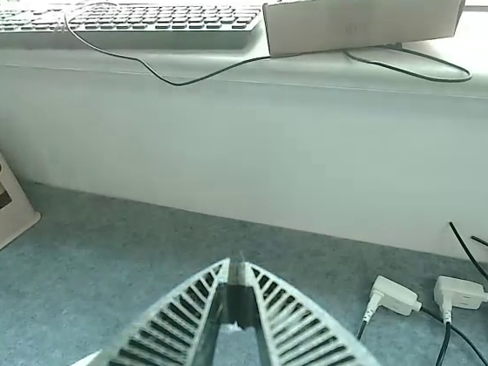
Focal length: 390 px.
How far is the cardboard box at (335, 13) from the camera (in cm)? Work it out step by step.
Real size ≈ 18.1 cm
Opposite edges: (265, 21), (464, 1)
Size in pixels = √((464 − 265)² + (21 − 1)²) = 200 px
Depth = focal length × real size / size in pixels = 390 × 18.1 / 200 = 35.3 cm
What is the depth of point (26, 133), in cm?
65.1
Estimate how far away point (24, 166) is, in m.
0.713
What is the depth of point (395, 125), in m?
0.424
